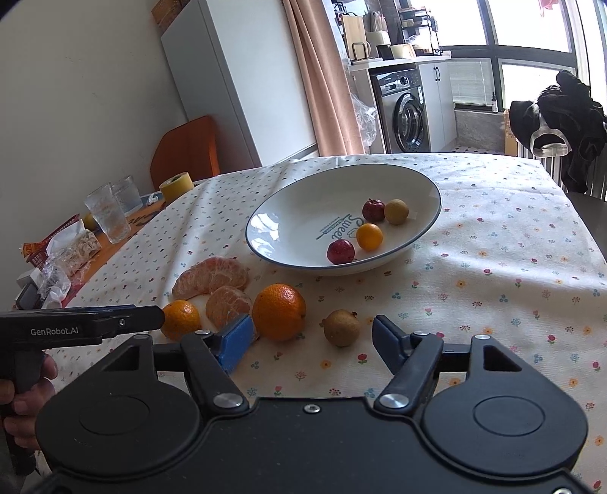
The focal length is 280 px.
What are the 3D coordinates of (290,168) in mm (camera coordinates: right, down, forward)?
(-41, -154, 512)

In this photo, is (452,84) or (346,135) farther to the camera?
(452,84)

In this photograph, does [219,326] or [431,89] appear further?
[431,89]

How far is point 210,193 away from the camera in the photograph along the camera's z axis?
560 mm

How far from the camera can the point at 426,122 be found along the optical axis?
1871 mm

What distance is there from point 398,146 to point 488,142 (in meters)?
1.249

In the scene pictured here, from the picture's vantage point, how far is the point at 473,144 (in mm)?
2294

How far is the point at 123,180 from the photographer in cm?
64.9

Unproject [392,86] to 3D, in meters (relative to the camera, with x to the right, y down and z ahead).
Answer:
(0.510, -1.033, 1.517)

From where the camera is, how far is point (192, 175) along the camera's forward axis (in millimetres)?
1178

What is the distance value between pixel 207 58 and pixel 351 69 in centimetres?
82.2

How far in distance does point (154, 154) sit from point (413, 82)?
5.694 feet

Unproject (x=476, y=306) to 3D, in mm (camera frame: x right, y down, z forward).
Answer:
(126, 43, 187)

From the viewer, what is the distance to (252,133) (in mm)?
1030

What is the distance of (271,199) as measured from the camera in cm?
34.9

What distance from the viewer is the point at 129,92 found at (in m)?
1.028

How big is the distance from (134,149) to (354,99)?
116.1 cm

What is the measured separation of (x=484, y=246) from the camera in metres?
0.232

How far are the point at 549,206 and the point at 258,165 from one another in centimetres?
103.9

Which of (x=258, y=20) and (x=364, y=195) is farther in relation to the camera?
(x=258, y=20)

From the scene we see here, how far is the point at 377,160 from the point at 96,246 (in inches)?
25.08

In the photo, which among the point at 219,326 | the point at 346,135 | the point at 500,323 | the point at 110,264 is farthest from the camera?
the point at 346,135

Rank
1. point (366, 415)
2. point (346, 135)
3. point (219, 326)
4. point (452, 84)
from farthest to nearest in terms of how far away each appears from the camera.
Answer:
1. point (452, 84)
2. point (346, 135)
3. point (219, 326)
4. point (366, 415)
